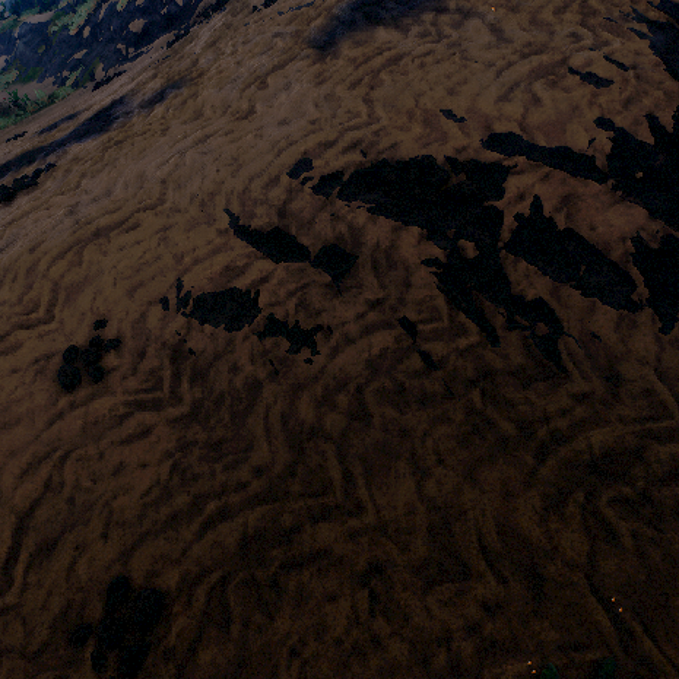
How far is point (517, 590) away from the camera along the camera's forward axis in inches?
87.2

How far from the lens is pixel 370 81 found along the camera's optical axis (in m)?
4.75

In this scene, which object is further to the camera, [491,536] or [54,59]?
[54,59]

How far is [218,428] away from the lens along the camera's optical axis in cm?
293

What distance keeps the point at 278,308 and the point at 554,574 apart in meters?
2.32

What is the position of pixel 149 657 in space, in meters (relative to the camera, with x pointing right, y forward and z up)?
(-0.90, 2.02, -1.52)

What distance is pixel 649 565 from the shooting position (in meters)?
2.28

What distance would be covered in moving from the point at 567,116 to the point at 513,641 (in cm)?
375

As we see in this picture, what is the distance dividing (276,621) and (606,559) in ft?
5.37

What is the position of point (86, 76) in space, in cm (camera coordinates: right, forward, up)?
(-677, 1258, 693)

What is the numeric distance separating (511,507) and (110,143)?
5787mm

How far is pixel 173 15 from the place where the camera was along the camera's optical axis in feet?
38.7

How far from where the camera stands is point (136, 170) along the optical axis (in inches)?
188

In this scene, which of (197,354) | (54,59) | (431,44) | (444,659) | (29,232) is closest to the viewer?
(444,659)

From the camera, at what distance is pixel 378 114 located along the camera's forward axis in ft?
14.2

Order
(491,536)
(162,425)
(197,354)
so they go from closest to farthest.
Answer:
(491,536) < (162,425) < (197,354)

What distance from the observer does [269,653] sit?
2060mm

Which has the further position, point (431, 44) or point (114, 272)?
point (431, 44)

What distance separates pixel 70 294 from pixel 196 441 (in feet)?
6.13

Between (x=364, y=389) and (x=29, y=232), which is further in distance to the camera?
(x=29, y=232)

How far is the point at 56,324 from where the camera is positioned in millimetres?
3512

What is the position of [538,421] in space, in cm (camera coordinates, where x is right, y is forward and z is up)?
(117, 287, -50)

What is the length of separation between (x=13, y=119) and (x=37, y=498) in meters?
12.5
